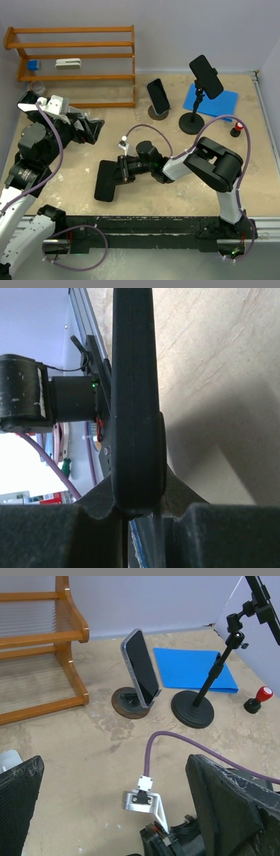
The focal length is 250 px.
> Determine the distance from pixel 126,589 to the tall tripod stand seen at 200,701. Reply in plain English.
The distance separating pixel 126,589 and the tall tripod stand seen at 200,701 is roughly 34.9 cm.
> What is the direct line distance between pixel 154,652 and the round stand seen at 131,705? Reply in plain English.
The 3D distance between pixel 154,652 and the round stand seen at 131,705 comes to 23.8 cm.
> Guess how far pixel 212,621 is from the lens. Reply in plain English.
Seen from the camera, pixel 212,621 lies at a depth of 96.1 cm.
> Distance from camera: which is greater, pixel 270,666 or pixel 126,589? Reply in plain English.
In this photo, of pixel 270,666 and pixel 126,589, the more distant one is pixel 270,666.
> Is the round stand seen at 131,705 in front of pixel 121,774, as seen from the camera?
no
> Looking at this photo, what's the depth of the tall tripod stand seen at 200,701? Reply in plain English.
The tall tripod stand seen at 200,701 is at a depth of 60.3 cm.
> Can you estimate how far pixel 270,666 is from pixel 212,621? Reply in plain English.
Between pixel 212,621 and pixel 270,666, the distance is 28.1 cm.
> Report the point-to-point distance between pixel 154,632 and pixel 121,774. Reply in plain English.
The distance from pixel 154,632 to pixel 121,774 is 52.0 cm.
